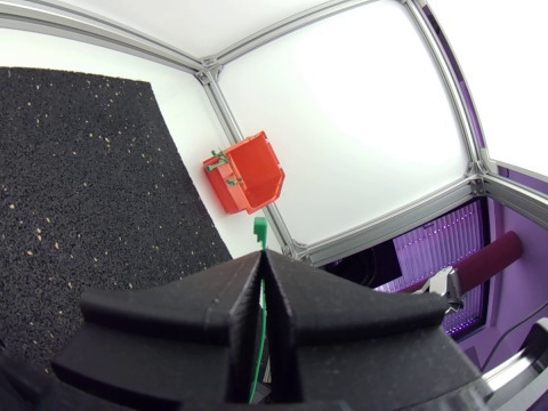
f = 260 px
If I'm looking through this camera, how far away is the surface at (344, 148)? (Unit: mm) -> It's roughly 787 millimetres from the lens.
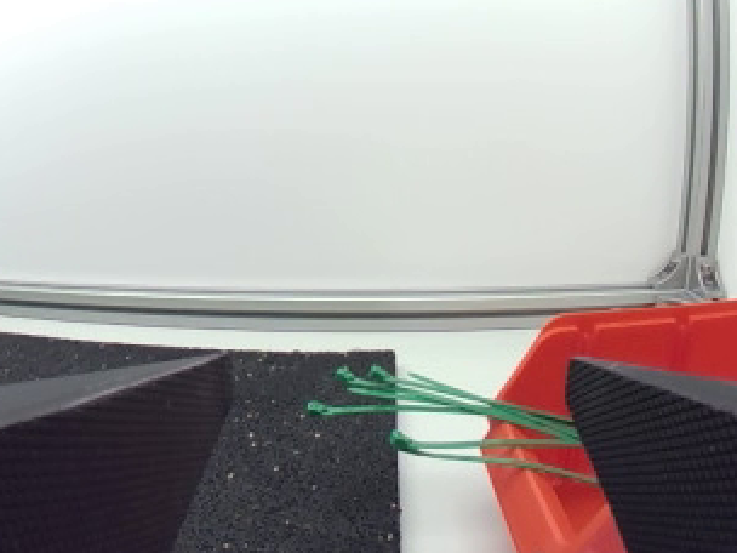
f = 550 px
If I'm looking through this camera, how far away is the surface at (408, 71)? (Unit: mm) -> It's roughly 573 millimetres from the lens.
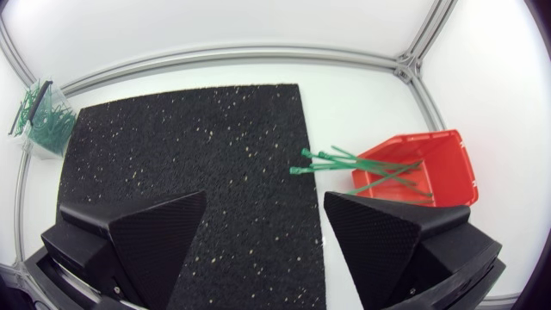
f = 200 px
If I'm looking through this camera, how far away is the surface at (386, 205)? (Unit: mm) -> It's roughly 68 millimetres from the lens.
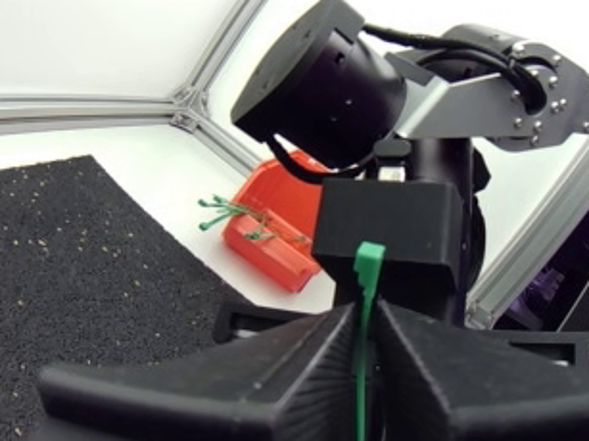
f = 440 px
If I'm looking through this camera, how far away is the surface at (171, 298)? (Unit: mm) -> It's roughly 427 millimetres from the lens.
